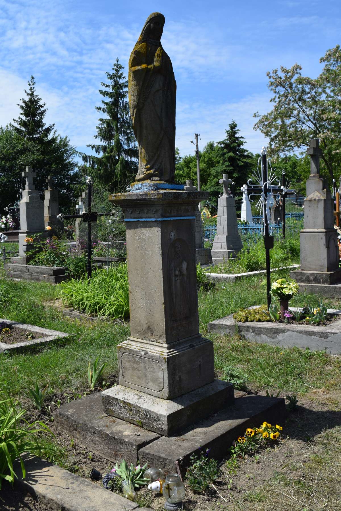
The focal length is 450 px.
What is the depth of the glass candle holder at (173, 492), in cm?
285.0
